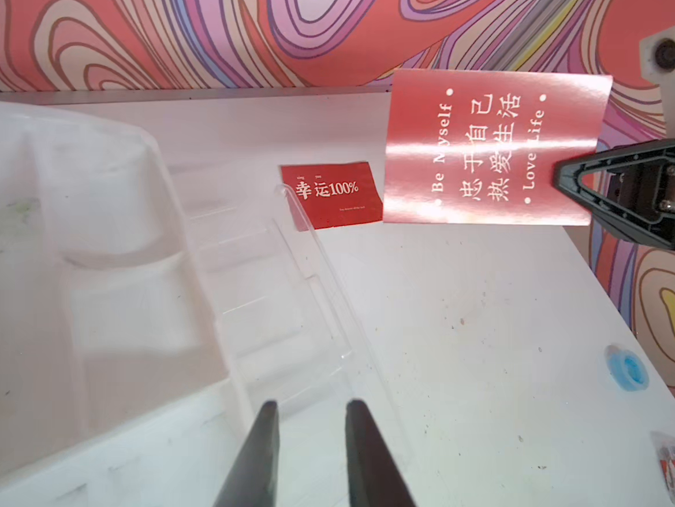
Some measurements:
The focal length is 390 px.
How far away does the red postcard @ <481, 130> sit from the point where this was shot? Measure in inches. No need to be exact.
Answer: Estimated at 10 inches.
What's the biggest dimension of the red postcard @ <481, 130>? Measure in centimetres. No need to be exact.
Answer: Somewhere around 14 centimetres.
